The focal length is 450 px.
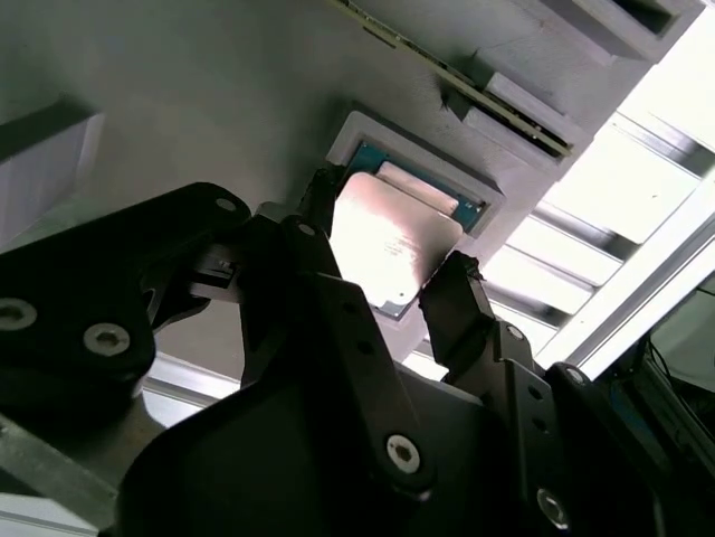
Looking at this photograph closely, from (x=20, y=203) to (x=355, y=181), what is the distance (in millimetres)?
92

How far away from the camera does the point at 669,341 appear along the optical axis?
1.135m

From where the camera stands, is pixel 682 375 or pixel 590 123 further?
pixel 682 375

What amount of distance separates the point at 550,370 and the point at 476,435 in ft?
0.129

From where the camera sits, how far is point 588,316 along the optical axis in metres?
0.195

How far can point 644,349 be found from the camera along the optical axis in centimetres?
93.3

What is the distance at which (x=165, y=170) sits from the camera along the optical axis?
150 millimetres

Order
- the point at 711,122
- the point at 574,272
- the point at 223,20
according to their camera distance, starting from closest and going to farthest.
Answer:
the point at 223,20
the point at 711,122
the point at 574,272

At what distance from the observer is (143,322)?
0.069 m

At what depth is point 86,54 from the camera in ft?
0.427

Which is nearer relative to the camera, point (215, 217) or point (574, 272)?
point (215, 217)

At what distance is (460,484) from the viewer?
6.9 cm

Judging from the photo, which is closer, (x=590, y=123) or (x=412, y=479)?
(x=412, y=479)

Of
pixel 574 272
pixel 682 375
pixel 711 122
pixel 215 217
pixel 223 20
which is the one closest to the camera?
pixel 215 217

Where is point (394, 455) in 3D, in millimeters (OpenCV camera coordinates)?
(5, 27, 62)

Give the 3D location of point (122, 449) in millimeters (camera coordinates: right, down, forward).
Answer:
(-32, 25, 60)

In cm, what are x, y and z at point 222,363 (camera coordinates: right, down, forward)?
(-6.0, 4.4, 20.0)

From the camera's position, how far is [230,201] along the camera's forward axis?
108mm

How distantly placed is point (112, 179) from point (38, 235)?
0.041 m

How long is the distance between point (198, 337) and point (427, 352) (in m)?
0.102

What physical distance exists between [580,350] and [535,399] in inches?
5.32

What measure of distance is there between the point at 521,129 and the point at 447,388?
0.074 meters

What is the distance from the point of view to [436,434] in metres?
0.076
